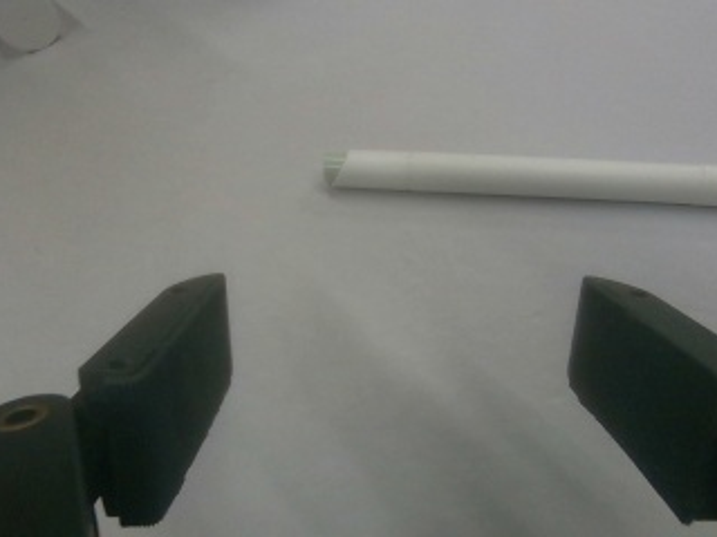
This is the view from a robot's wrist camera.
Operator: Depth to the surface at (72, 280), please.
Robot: 6.1in.
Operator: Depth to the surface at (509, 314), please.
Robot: 5.5in.
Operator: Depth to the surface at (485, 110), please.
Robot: 7.3in.
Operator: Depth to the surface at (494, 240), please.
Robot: 6.1in.
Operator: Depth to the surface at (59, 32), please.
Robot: 9.1in.
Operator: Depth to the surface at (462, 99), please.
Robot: 7.5in.
